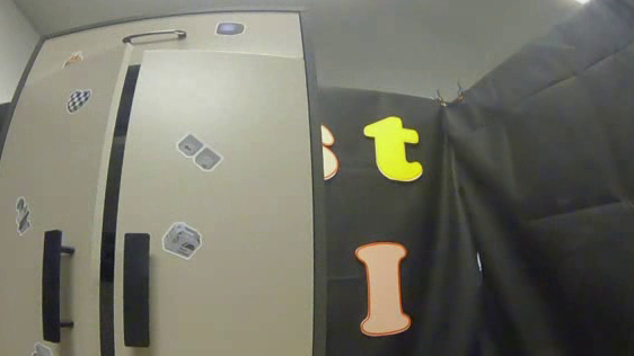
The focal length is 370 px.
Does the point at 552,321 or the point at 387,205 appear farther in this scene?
the point at 387,205

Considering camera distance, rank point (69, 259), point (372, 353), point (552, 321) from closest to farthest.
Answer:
point (69, 259)
point (552, 321)
point (372, 353)

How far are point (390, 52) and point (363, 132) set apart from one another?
1.639ft

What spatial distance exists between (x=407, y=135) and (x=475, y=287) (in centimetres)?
69.0

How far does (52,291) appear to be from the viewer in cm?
31.1

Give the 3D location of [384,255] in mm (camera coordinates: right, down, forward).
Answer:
(234, 288, 1197)

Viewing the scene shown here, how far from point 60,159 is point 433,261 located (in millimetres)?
1164

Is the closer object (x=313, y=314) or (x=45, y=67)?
(x=313, y=314)

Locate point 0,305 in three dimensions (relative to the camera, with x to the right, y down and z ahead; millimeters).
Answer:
(-433, 170, 325)

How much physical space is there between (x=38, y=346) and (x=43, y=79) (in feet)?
1.67

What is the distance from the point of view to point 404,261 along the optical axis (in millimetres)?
1198

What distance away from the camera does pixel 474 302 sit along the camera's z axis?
42.30 inches

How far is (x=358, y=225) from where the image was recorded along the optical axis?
4.026 feet

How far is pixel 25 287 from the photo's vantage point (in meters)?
0.33

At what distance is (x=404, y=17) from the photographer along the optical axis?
5.058ft

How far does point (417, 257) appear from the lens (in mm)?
1212

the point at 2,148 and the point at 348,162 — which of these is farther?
the point at 348,162

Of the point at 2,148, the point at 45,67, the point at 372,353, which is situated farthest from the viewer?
the point at 372,353

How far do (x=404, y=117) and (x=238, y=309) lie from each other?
1.24 meters

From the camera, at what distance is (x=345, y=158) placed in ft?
4.36

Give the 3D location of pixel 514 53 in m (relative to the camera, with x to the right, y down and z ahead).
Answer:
(0.658, -0.511, 1.005)

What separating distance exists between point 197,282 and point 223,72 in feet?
1.08

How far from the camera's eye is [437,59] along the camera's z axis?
153.7 cm
